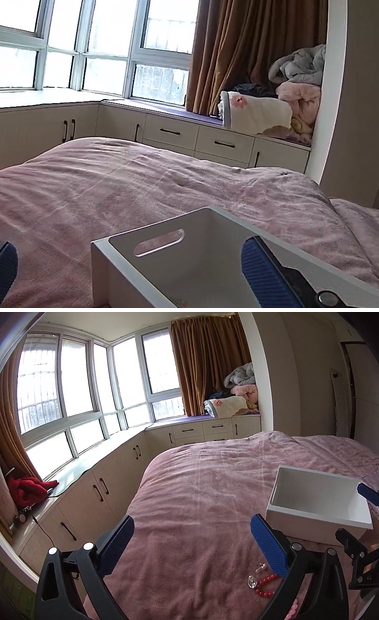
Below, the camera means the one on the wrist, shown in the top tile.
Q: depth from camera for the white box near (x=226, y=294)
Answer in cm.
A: 34.1 centimeters
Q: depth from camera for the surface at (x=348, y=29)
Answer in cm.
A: 116.5 centimeters
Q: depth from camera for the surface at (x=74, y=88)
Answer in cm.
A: 246.6 centimeters
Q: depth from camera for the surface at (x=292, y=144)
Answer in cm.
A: 166.0 centimeters
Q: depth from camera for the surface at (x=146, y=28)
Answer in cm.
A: 230.0 centimeters
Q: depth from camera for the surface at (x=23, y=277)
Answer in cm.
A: 27.4 centimeters
